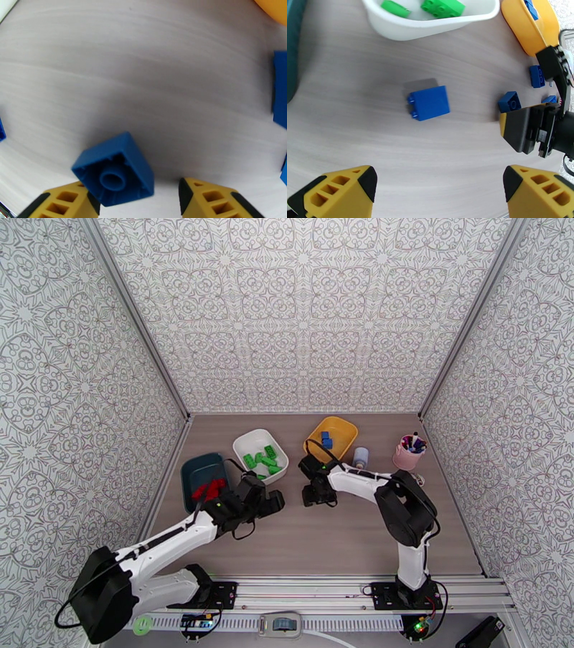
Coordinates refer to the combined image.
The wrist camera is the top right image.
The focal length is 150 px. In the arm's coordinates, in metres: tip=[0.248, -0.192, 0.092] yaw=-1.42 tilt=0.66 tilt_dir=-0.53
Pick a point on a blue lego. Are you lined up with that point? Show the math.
Blue lego: pixel (428, 103)
Where the gripper would land if it went straight down: (403, 149)
Offset right in the image ≈ 0.023 m
Offset up in the image ≈ 0.052 m
Image right, in the arm's axes = (cos(yaw), sin(yaw)) = (cos(-1.42), sin(-1.42)) = (0.150, -0.989)
Image up, in the arm's axes = (-sin(yaw), cos(yaw)) = (0.989, 0.150)
Move = offset right · image right + offset up · image up = 0.023 · (0.150, -0.989) + 0.052 · (0.989, 0.150) = (0.055, -0.015) m
Target = tip + move = (0.248, -0.192) + (0.055, -0.015) = (0.303, -0.207) m
Length of the move = √(0.055² + (-0.015)²) = 0.057 m
Lined up (within 0.02 m)? 0.057 ≥ 0.02, so no
